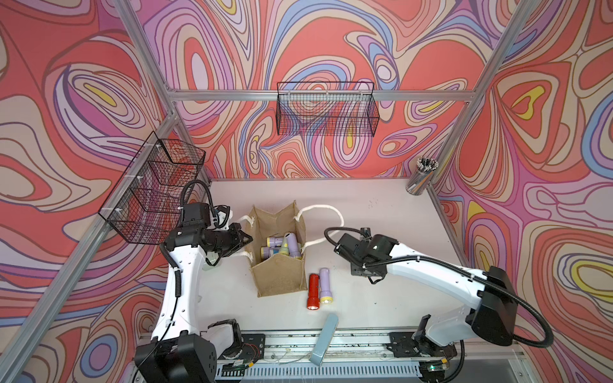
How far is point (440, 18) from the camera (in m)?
0.745
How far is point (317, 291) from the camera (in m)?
0.845
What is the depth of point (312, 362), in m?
0.705
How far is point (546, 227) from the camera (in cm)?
65.0
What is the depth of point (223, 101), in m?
0.942
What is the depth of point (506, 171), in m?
0.784
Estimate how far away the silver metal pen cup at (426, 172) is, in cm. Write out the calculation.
Real size ≈ 13.8 cm
Endpoints: (423, 187), (428, 157)
Size in pixels = √((428 - 423)² + (187 - 157)²) = 30 px
Focal length ≈ 230 px
Depth = focal length · real size / size in pixels = 230 · 13.8 / 30 = 105.8 cm
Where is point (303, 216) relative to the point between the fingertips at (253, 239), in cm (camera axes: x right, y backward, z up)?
16.1, -3.7, 7.1
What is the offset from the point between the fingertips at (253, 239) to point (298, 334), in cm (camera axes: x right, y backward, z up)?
14.7, -3.0, -32.7
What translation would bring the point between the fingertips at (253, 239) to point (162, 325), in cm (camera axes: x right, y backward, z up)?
-6.9, 35.8, -8.9
